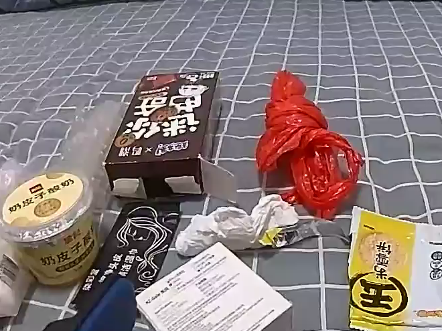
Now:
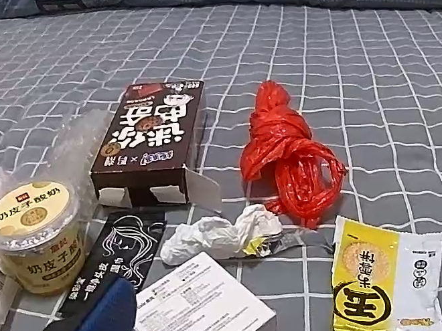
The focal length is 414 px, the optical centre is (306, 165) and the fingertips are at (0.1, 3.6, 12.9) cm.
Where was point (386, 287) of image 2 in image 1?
[403, 278]
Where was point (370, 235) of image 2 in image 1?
[386, 225]
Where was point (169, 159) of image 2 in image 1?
[184, 149]
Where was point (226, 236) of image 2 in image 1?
[241, 226]
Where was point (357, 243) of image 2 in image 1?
[374, 233]
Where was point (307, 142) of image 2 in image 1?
[323, 132]
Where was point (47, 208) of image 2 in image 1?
[61, 199]
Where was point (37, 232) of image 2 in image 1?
[50, 223]
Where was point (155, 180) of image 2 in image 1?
[169, 170]
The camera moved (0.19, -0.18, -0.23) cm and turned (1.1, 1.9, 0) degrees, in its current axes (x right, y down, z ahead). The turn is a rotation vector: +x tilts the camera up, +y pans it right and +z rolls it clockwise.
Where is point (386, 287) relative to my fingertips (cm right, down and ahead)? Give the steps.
In image 1: (403, 278)
Lens distortion: small
With the camera's turn undone = (403, 278) rotated by (-1.1, -1.9, 0) degrees = (389, 286)
Shift in x = 389 - 386 = 3 px, too small to triangulate
Depth ≈ 29.1 cm
Right of the camera ≈ 5.9 cm
Down from the camera ≈ 8.9 cm
Offset = (right, down, depth) - fingertips = (5.9, 8.9, 29.1) - (0.1, 3.6, 12.9) = (5.8, 5.3, 16.2) cm
Between the fingers? no
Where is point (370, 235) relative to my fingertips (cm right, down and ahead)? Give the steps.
In image 1: (386, 225)
Lens distortion: small
With the camera's turn undone = (386, 225) rotated by (-1.1, -1.9, 0) degrees = (372, 233)
Shift in x = 372 - 370 = 2 px, too small to triangulate
Depth ≈ 32.7 cm
Right of the camera = (x - centre x) · depth / focal length = (370 - 306) · 32.7 / 414 = 5.1 cm
Down from the camera = (y - centre y) · depth / focal length = (235 - 165) · 32.7 / 414 = 5.5 cm
Offset = (right, down, depth) - fingertips = (5.1, 5.5, 32.7) - (0.1, 3.6, 12.9) = (5.0, 1.9, 19.8) cm
Between the fingers? no
